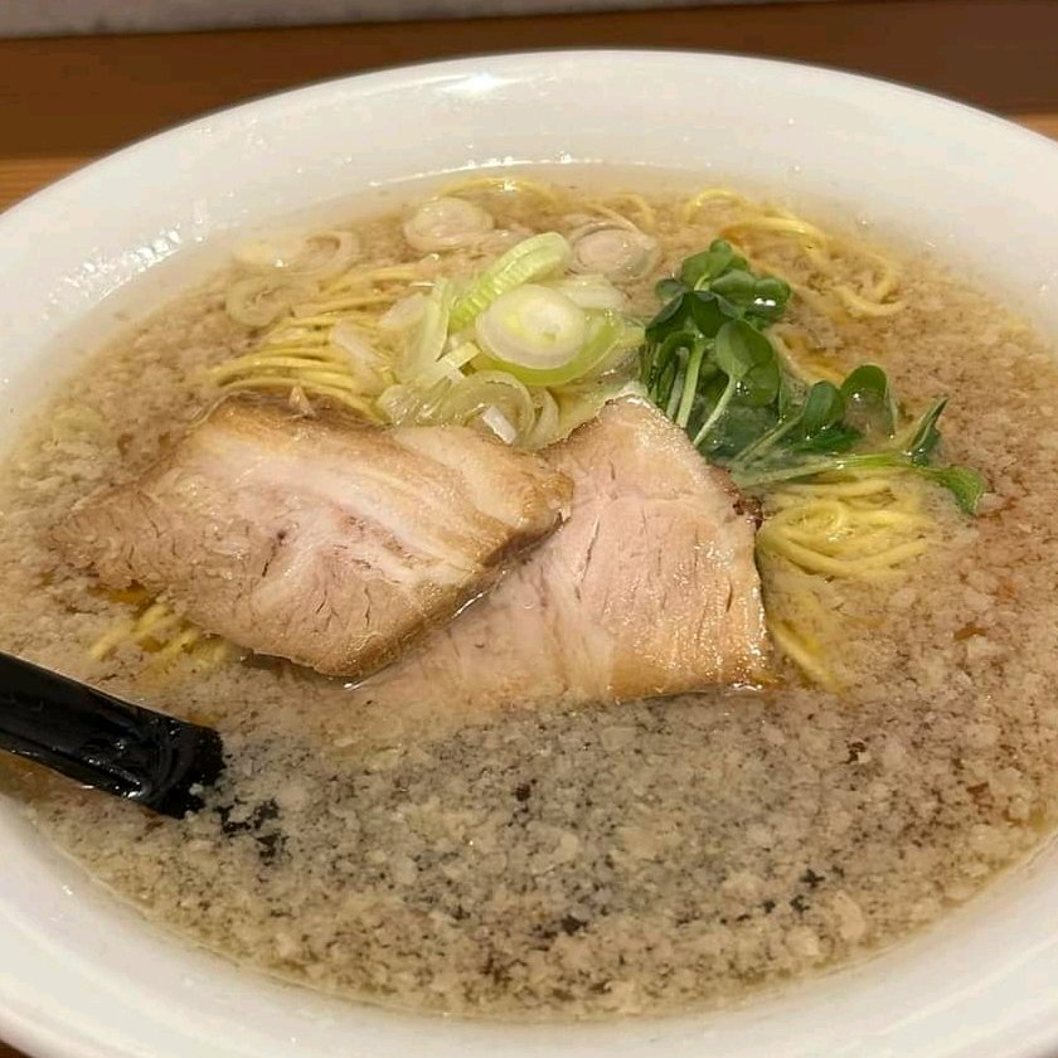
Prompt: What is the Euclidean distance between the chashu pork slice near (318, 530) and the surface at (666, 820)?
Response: Around 7.1 centimeters, point to point.

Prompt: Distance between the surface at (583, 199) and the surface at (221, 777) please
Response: I get 16.0 centimeters.

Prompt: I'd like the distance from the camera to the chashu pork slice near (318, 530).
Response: Maybe 27.4 centimeters.

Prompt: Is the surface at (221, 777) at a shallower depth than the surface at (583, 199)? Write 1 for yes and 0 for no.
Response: 1

